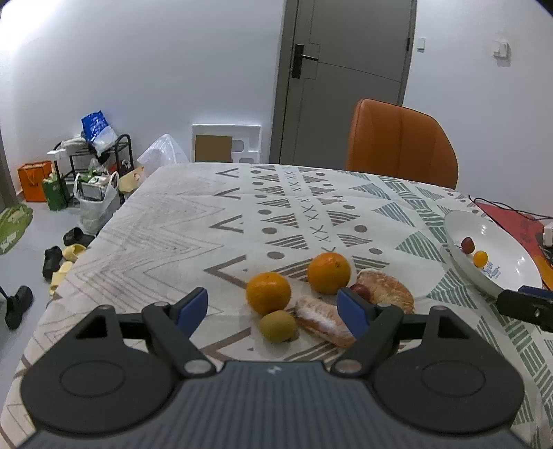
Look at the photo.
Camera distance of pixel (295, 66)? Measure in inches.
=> approximately 53.1 inches
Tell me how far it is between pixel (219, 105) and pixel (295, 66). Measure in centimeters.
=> approximately 53.2 centimeters
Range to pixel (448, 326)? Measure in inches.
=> approximately 3.0 inches
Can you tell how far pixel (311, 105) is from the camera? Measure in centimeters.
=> approximately 149.7 centimeters
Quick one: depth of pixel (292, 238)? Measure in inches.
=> approximately 11.8 inches
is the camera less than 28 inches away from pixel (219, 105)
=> no
